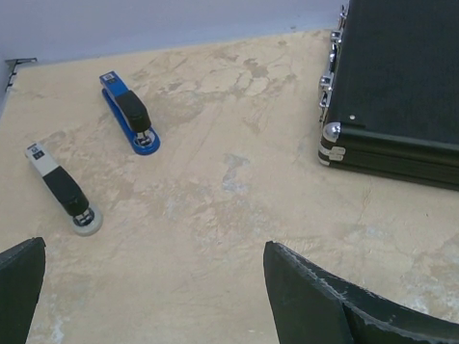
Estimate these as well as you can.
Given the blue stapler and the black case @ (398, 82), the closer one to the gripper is the blue stapler.
